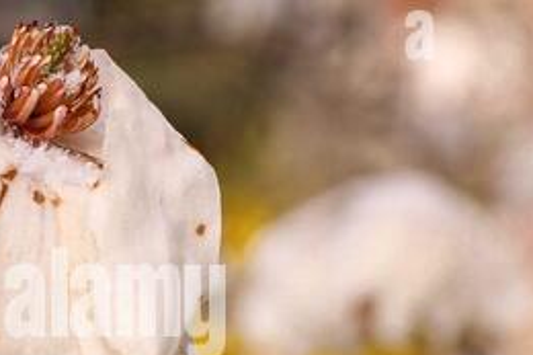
| the brown stamen cluster at (48, 83) width (real) | 1.6 cm. |
| proximity winner the blurred white blossom at (380, 271) vs the brown stamen cluster at (48, 83) | The brown stamen cluster. |
